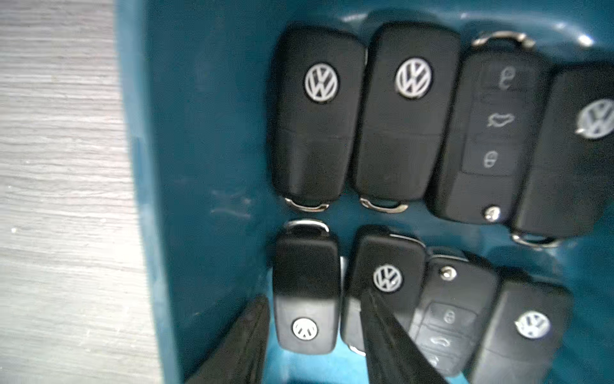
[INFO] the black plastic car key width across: 3.4 cm
